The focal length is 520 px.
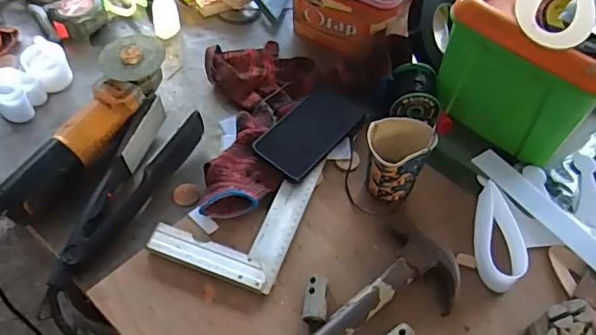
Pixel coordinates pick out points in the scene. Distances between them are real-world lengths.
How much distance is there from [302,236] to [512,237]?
0.242 m

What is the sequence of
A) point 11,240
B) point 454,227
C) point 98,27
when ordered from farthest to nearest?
point 11,240 → point 98,27 → point 454,227

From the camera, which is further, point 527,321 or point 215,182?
point 215,182

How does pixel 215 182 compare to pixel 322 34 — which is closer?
pixel 215 182

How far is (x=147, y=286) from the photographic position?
574 millimetres

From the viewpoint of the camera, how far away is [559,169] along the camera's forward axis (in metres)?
0.702

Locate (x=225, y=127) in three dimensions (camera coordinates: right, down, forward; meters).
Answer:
(-0.104, -0.058, 0.742)

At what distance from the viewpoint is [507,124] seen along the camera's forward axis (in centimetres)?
70.0

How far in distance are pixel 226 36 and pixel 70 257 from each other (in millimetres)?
448

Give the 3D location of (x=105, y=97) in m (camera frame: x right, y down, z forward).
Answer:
(-0.251, -0.091, 0.673)

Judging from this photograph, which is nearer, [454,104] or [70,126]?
[70,126]

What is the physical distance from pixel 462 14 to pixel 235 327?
45.9 centimetres

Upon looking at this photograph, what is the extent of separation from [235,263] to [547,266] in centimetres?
36.8

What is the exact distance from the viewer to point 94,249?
23.81 inches

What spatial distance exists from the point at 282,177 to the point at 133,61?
24.9 cm

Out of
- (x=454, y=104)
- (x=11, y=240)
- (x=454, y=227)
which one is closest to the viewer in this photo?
(x=454, y=227)

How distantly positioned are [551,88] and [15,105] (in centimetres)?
69.6

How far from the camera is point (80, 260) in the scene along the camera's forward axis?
1.945 feet

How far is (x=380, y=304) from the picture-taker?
556 mm

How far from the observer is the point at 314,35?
86.0 cm

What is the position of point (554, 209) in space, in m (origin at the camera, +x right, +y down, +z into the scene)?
(0.323, 0.053, 0.653)

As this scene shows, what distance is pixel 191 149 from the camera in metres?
0.697

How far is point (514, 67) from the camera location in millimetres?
639
